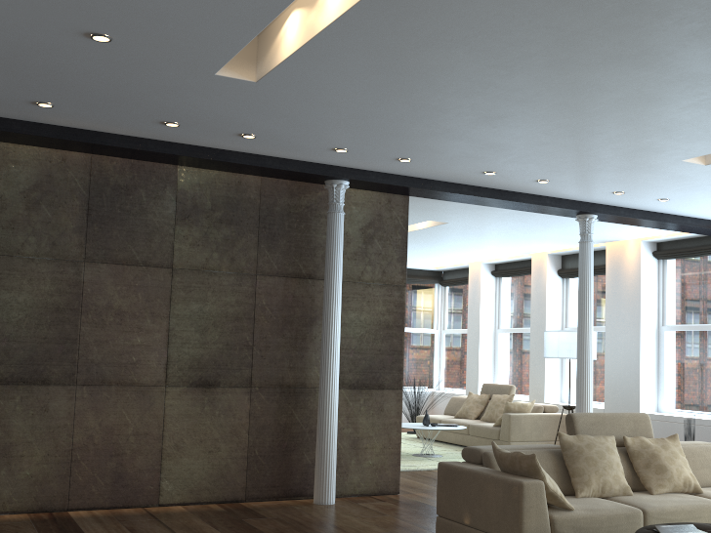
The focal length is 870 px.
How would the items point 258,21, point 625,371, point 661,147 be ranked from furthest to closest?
point 625,371 → point 661,147 → point 258,21

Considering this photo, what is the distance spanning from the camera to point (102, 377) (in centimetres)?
718

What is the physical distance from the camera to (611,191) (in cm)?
841

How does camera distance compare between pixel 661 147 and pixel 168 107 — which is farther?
pixel 661 147

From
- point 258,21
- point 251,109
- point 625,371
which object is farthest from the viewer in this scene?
point 625,371

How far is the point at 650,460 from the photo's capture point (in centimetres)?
628

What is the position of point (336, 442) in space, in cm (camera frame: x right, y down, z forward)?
(-17, 157, 773)

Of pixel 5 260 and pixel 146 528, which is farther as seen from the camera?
pixel 5 260

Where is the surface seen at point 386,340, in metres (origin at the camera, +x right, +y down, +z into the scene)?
(0.30, 0.71, 8.33)

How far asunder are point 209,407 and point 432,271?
31.9 feet

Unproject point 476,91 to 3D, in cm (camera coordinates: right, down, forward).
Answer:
(76, -110, 542)

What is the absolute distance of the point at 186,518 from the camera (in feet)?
22.4

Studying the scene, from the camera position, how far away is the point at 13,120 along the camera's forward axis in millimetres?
6626

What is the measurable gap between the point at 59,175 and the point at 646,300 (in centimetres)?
787

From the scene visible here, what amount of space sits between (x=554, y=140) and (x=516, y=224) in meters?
4.17

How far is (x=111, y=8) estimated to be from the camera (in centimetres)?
437

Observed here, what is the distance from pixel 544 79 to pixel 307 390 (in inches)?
154

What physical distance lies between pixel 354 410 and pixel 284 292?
4.27ft

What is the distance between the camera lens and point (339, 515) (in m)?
7.10

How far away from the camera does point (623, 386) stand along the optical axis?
11748 millimetres

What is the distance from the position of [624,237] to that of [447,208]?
3.08 metres

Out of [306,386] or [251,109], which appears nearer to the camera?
[251,109]

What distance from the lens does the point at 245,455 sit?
7.65m
